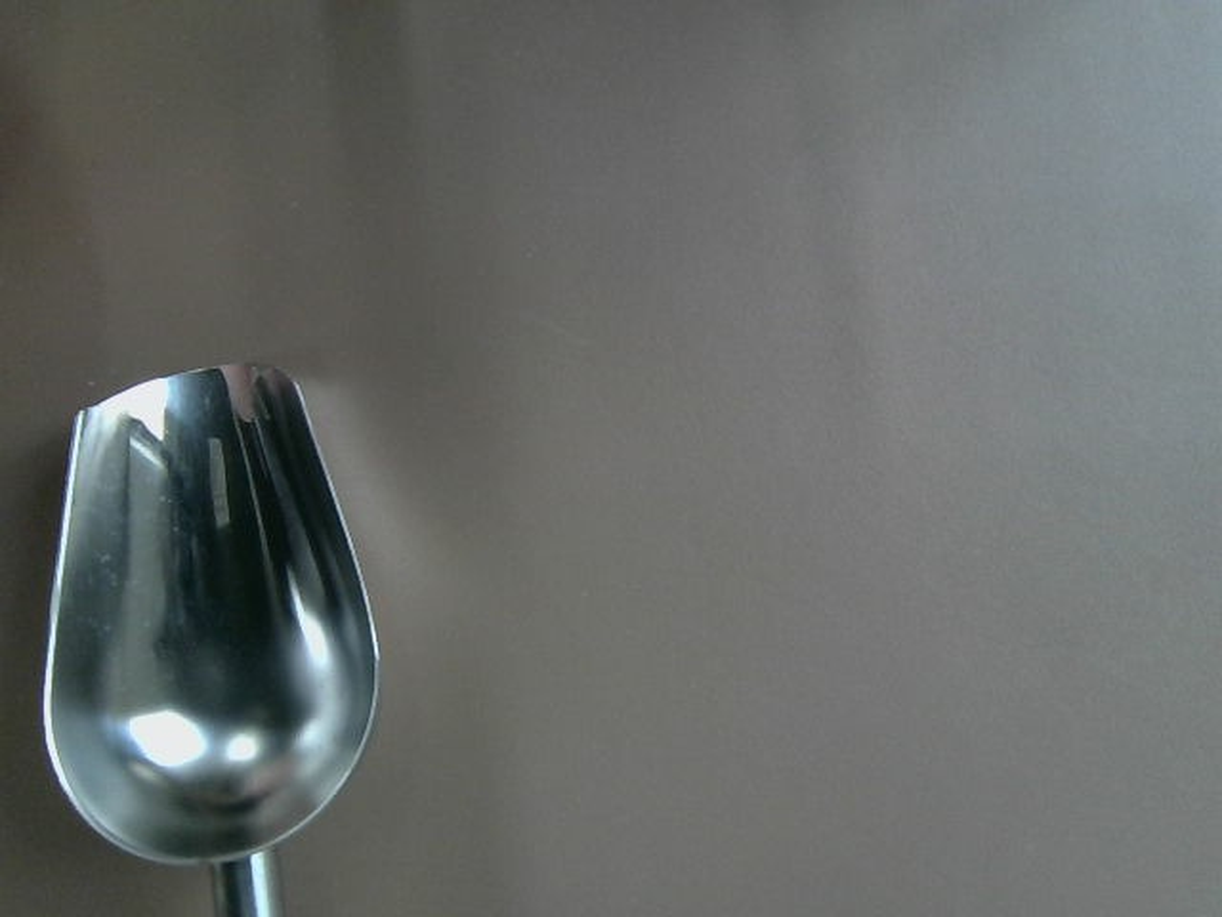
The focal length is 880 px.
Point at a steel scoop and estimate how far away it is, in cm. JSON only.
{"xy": [209, 623], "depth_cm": 26.7}
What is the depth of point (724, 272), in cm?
28.9
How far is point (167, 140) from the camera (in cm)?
28.5
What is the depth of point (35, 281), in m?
0.285
